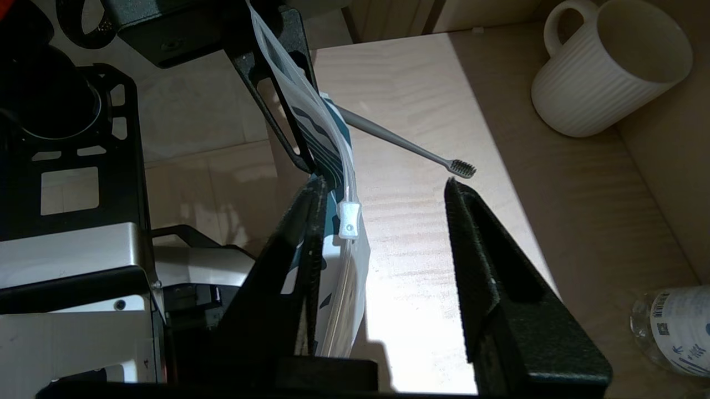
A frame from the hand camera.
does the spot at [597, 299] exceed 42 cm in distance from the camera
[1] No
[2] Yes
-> [1] No
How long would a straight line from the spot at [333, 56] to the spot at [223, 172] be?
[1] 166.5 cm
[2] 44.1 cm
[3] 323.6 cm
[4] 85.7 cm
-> [4] 85.7 cm
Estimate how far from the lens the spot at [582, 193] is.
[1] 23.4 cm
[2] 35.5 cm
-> [2] 35.5 cm
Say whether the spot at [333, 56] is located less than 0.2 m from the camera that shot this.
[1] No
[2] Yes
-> [1] No
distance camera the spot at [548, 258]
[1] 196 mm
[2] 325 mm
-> [2] 325 mm
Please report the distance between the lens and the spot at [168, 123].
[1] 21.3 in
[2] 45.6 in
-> [2] 45.6 in
